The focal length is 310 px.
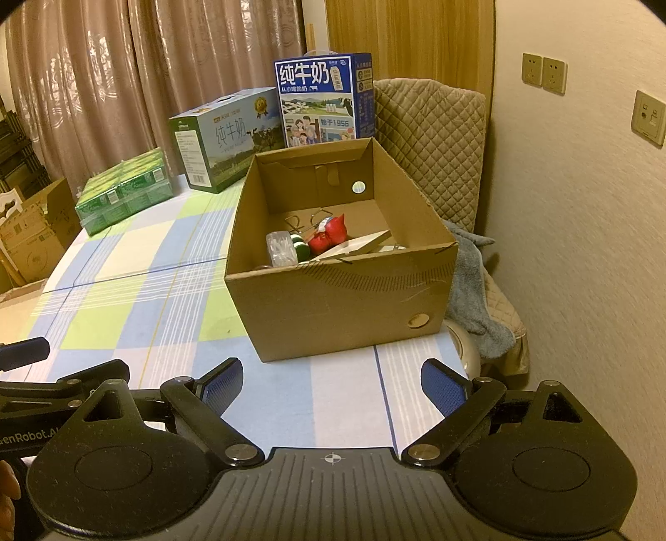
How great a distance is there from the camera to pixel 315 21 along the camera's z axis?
28.97 inches

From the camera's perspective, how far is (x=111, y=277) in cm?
49.9

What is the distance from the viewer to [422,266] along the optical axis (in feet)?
0.90

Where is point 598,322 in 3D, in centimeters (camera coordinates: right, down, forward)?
(62.2, 7.9, 52.9)

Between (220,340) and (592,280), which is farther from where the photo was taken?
(592,280)

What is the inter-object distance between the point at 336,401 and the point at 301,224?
33.8 centimetres

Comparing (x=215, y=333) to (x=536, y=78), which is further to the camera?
(x=536, y=78)

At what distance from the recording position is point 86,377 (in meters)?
0.12

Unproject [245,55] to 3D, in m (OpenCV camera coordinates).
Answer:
(-0.428, -1.143, 1.168)

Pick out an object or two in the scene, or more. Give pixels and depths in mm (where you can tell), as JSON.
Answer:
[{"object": "red figurine", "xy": [329, 239], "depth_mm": 460}, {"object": "open cardboard box", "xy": [333, 304], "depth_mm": 293}, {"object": "white flat box", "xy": [358, 246], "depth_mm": 420}, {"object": "clear plastic container", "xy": [280, 248]}, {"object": "quilted chair", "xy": [433, 137], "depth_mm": 771}, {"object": "grey cloth", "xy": [475, 291], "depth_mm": 764}]

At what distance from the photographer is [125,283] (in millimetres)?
483

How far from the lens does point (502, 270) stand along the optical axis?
37.46 inches

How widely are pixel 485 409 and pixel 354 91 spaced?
2.245 feet

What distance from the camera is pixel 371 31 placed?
1.966 ft

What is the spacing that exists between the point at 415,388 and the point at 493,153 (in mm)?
884

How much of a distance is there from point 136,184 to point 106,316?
37.8 cm

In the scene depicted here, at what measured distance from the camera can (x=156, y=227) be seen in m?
0.61

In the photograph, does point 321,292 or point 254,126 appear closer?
point 321,292
